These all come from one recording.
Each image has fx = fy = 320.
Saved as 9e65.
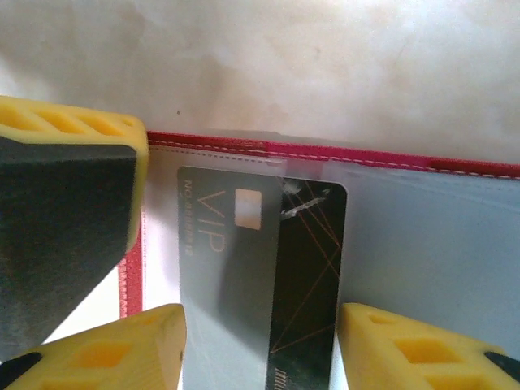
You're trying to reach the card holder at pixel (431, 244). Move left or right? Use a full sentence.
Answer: From the hand's current position, the card holder at pixel (431, 244) is to the right.
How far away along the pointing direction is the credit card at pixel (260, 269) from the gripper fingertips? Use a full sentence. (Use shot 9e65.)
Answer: Along the tool axis, the credit card at pixel (260, 269) sits beyond the tool tip by 1.5 centimeters.
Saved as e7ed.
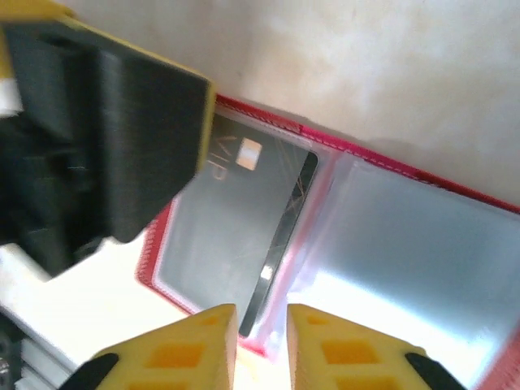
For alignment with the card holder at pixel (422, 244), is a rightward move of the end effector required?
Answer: Yes.
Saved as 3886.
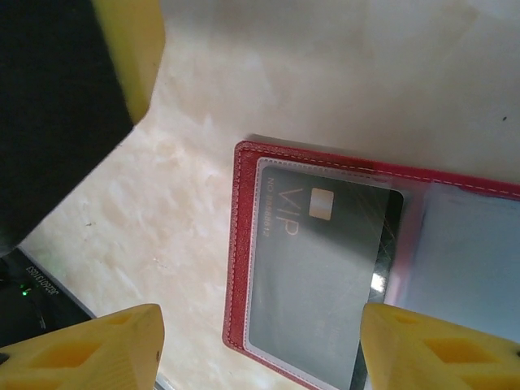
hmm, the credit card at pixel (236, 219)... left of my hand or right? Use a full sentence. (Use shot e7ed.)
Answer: To bring the tool in line with the credit card at pixel (236, 219), nudge it left.
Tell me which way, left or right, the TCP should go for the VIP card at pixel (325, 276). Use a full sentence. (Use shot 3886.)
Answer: Compared with the jaws, the VIP card at pixel (325, 276) is off to the right.
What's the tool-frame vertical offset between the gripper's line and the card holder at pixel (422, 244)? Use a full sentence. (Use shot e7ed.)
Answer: In the tool frame, the up-or-down offset from the tool line to the card holder at pixel (422, 244) is 0.9 centimeters up.
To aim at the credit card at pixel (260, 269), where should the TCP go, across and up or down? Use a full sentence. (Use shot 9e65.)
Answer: The sideways and vertical offset from the gripper's axis to the credit card at pixel (260, 269) is 0.0 centimeters to the left and 0.7 centimeters up.
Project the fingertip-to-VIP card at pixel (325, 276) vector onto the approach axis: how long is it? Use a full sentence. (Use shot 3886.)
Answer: Moving straight along its axis, the tool tip reaches the level of the VIP card at pixel (325, 276) after 3.7 centimeters.
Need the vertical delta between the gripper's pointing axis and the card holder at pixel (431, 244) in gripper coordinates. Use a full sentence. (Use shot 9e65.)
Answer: In the gripper frame, the card holder at pixel (431, 244)'s up/down displacement from the approach line is 2.4 centimeters up.
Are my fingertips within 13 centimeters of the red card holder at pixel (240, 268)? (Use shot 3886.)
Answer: Yes.
